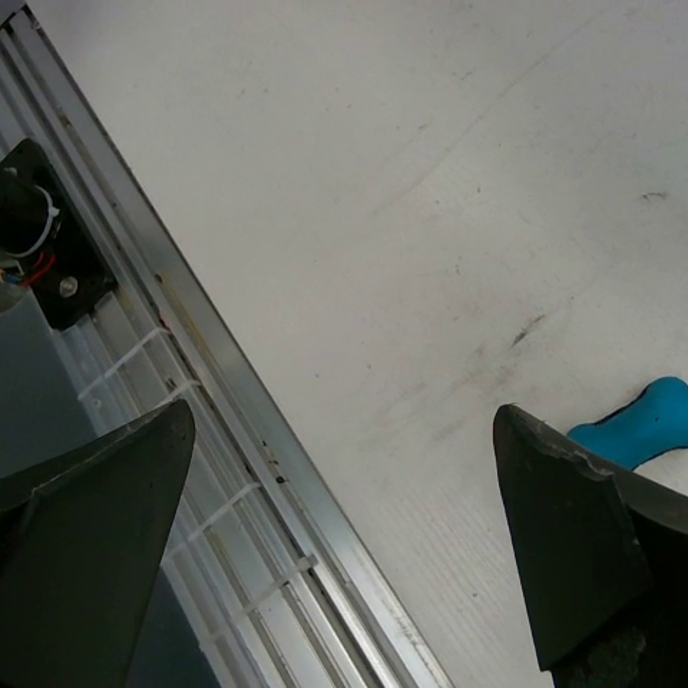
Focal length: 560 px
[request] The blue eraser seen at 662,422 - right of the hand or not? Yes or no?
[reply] yes
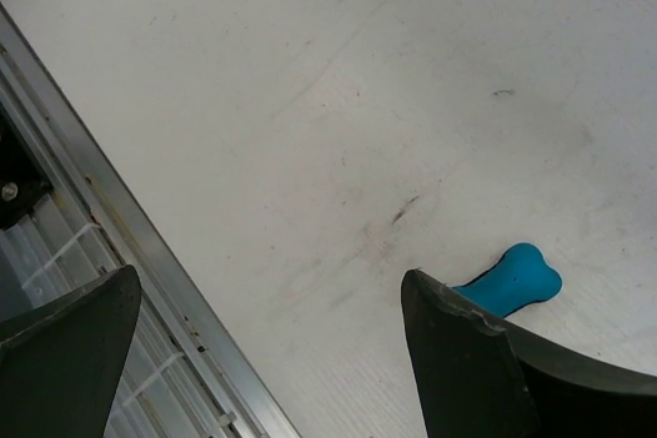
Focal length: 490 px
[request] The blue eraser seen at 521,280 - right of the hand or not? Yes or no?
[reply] yes
